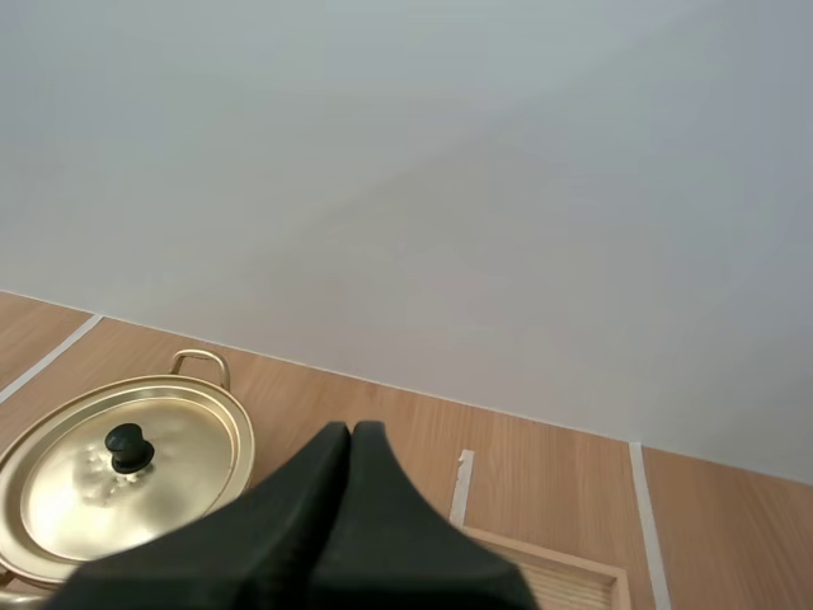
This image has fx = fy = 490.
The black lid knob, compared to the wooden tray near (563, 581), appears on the left side in the image.
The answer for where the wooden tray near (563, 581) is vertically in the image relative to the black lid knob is down.
